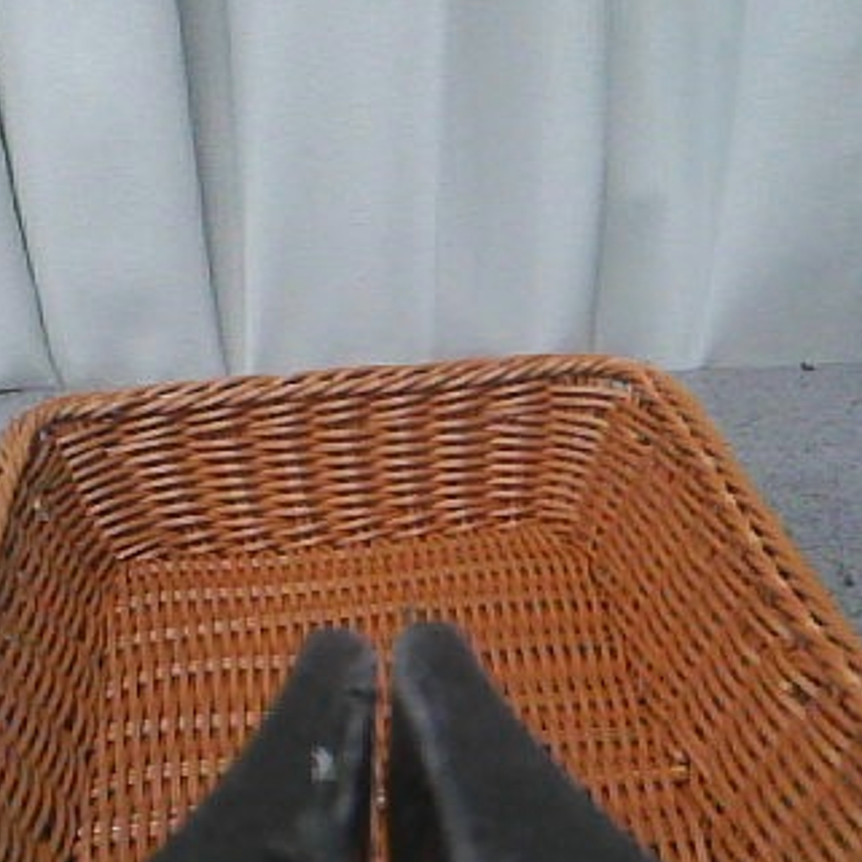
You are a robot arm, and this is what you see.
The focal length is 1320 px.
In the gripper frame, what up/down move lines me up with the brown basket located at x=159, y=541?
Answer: 0.143 m down.
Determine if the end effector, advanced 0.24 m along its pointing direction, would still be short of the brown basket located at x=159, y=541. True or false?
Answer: True.
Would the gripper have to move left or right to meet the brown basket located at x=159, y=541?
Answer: Left.
